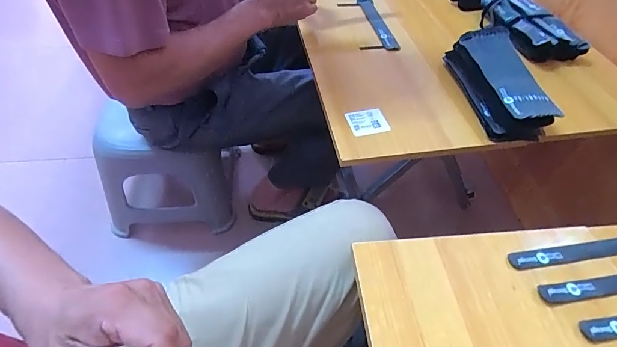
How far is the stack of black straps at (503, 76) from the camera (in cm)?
59.8
